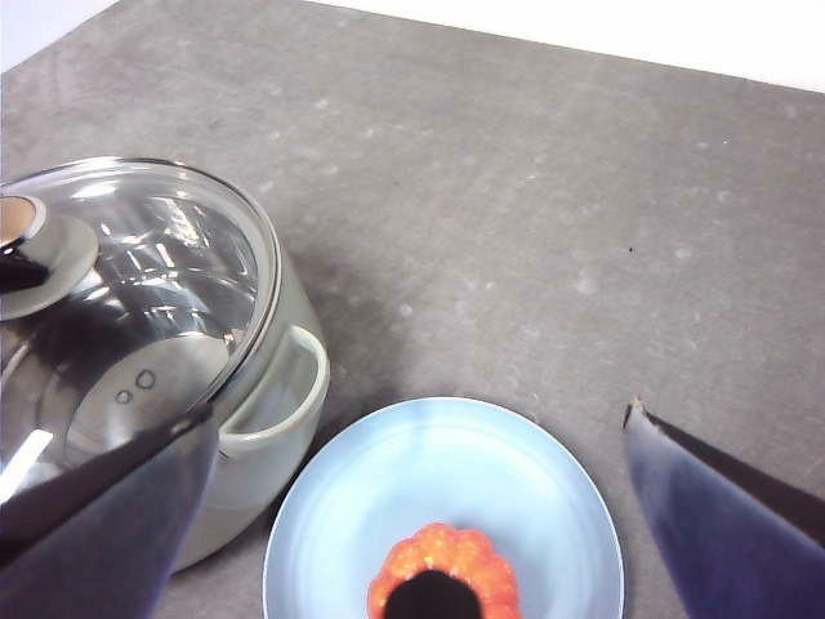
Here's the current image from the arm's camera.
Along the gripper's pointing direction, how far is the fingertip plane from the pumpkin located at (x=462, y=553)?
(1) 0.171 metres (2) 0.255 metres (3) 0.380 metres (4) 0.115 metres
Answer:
4
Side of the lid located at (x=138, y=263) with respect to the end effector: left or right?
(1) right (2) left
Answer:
2
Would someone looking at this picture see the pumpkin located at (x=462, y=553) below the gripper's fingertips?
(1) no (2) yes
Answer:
2
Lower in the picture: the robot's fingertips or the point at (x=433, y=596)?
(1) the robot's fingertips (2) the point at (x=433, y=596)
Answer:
2
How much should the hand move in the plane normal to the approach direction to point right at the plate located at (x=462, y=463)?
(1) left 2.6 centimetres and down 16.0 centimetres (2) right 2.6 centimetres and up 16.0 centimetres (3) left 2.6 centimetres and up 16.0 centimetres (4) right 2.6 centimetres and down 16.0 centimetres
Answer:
4
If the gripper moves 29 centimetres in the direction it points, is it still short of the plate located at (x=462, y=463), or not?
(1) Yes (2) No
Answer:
2
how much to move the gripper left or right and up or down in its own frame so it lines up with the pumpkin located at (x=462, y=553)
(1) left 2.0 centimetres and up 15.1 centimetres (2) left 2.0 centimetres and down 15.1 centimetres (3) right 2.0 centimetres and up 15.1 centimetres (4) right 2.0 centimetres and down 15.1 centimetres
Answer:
4
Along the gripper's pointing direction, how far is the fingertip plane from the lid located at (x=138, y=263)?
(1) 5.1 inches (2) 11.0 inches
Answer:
2
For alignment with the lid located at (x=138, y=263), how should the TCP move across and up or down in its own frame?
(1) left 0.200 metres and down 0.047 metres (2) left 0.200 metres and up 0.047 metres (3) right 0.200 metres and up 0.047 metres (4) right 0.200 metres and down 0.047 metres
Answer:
1
